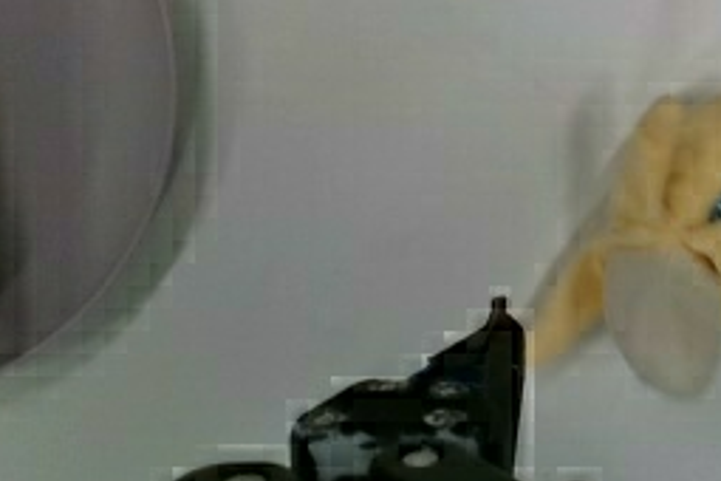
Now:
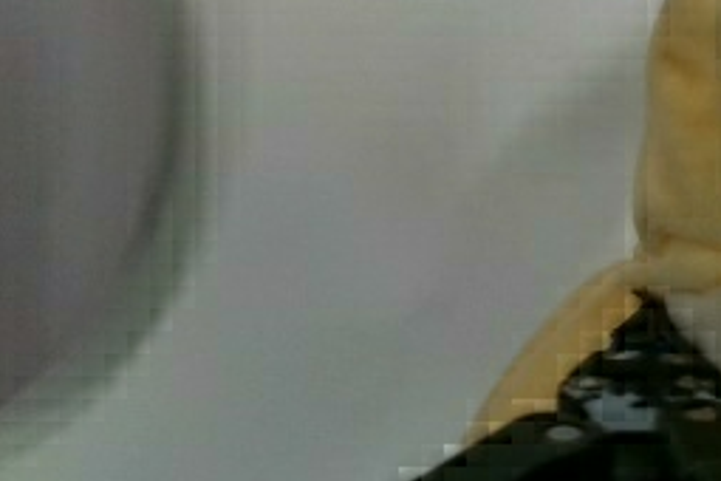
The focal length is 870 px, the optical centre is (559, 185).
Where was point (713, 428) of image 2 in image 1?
on the gripper
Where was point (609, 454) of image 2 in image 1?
on the gripper
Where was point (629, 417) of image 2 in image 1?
on the gripper
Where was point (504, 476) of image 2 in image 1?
on the gripper
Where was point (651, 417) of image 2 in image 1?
on the gripper
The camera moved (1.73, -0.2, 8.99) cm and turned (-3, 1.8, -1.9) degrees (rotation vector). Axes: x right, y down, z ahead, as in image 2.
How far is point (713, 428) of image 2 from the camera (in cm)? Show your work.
In image 1: it moves with the camera, so can't triangulate
Depth ≈ 10.9 cm
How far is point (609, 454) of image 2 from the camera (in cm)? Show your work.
In image 1: it moves with the camera, so can't triangulate
Depth ≈ 10.8 cm
